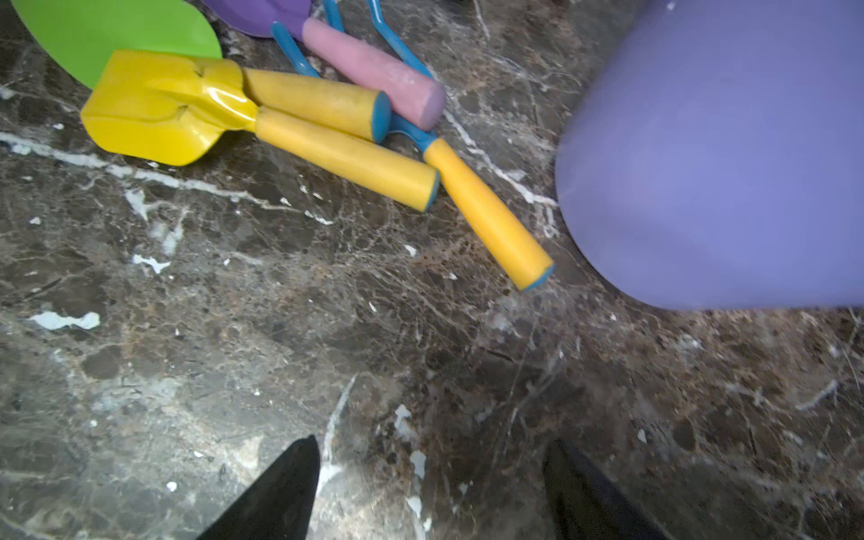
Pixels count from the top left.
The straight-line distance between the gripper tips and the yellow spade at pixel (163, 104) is 203 mm.
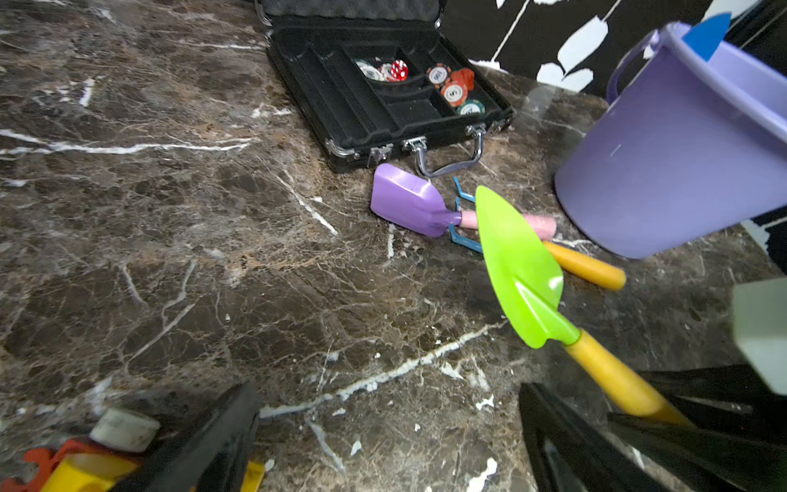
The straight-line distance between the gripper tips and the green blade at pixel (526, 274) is 128 mm.
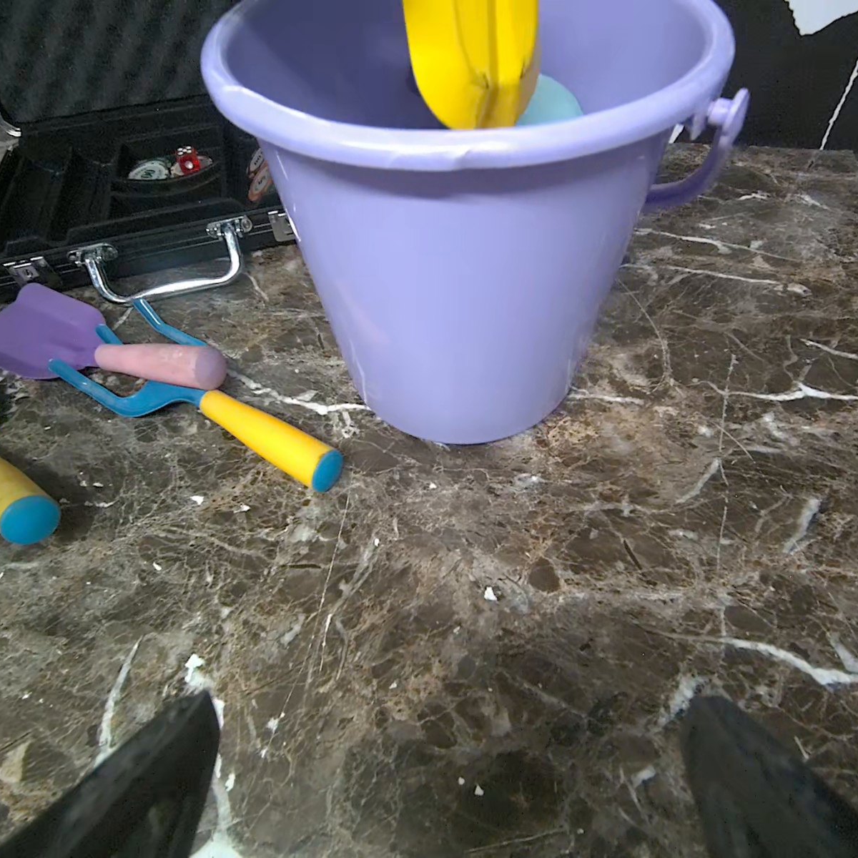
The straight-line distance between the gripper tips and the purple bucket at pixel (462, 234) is 139 mm.
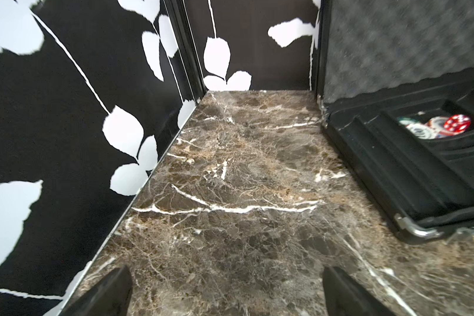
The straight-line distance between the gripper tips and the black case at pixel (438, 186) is 294 mm.
